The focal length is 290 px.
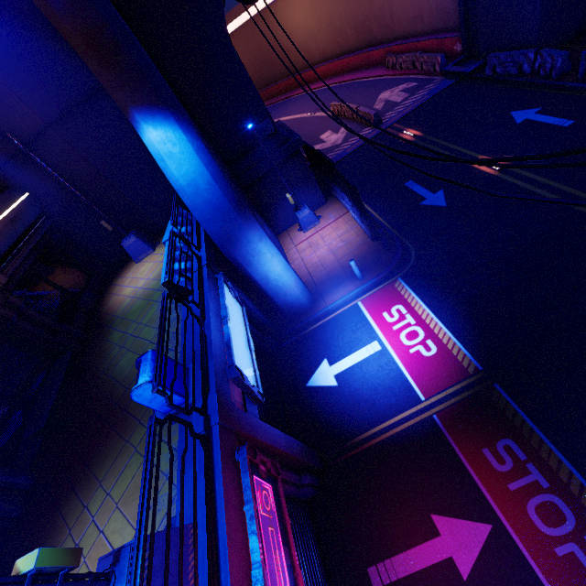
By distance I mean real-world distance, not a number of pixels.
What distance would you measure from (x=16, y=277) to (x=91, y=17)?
850 cm

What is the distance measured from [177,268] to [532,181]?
43.1 ft

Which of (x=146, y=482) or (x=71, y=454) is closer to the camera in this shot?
(x=146, y=482)

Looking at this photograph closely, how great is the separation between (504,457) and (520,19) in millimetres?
19671

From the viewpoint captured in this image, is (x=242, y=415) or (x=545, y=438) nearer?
(x=242, y=415)

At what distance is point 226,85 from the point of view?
40.7ft

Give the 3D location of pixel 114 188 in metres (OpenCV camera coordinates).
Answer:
(-7.44, -4.38, 12.24)

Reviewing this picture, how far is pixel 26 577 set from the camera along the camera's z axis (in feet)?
10.1

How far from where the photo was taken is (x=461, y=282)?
9.88 meters

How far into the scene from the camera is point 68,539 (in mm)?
5766

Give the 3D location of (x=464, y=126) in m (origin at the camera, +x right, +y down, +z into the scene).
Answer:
(8.72, -8.44, 14.88)

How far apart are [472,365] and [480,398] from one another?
0.92m

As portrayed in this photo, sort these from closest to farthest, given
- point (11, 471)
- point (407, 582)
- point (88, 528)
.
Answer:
point (88, 528), point (407, 582), point (11, 471)

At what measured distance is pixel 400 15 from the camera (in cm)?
2188

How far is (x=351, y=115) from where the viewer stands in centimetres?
2192

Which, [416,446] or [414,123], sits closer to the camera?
[416,446]

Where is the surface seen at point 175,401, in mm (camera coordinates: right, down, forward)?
(-2483, 2290, 6184)

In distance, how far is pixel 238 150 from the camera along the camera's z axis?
1410cm

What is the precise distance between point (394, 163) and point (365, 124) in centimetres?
649

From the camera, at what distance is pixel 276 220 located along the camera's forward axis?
16.4 metres

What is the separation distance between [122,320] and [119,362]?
2100 millimetres

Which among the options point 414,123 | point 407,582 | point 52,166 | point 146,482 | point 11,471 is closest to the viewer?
point 146,482

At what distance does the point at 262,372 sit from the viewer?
1066 cm
